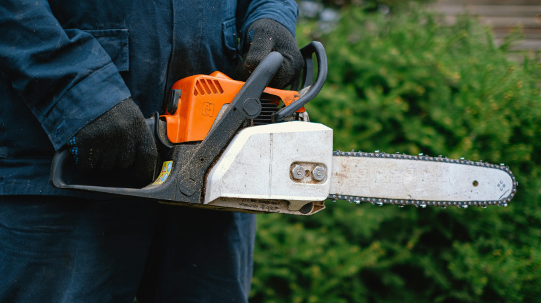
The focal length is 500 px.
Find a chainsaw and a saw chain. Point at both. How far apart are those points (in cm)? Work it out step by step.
Chainsaw: at (284, 154), depth ≈ 73.5 cm
Saw chain: at (424, 202), depth ≈ 86.5 cm
Difference in the image plane ≈ 25.9 cm
Depth difference = 86.5 − 73.5 = 13.0 cm
Straight-line distance = √(difference in the image plane² + depth difference²) = √(25.9² + 13.0²) = 29.0 cm
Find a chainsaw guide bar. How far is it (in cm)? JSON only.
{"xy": [418, 177], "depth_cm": 85.5}
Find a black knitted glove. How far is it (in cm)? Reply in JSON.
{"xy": [117, 142], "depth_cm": 70.6}
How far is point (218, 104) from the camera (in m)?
0.769
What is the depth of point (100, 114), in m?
0.690
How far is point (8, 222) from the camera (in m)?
0.731
